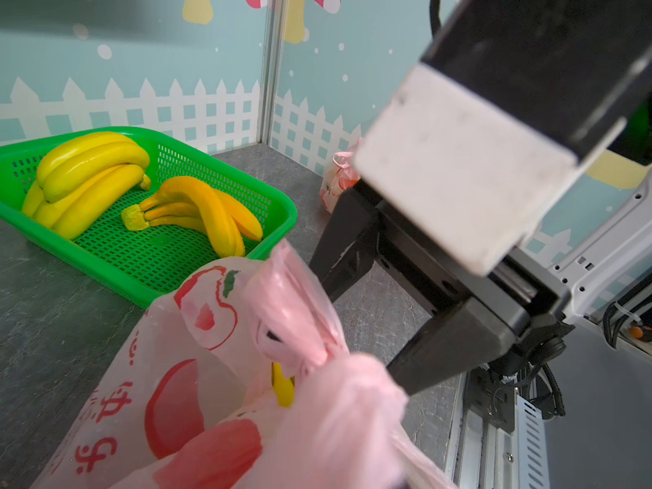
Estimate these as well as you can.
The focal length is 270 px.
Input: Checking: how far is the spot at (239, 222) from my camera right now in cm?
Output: approximately 45.7 centimeters
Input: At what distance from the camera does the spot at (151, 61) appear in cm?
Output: approximately 55.5 centimeters
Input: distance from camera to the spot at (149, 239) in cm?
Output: approximately 46.1 centimeters
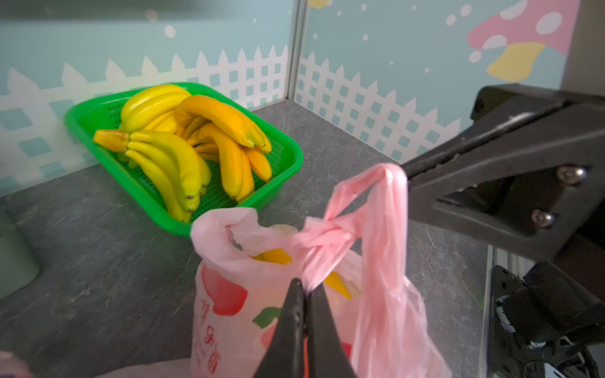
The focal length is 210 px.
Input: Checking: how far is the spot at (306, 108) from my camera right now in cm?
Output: approximately 83.6 centimeters
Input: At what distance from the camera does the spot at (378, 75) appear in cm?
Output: approximately 61.7 centimeters
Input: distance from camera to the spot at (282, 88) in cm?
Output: approximately 80.8 centimeters
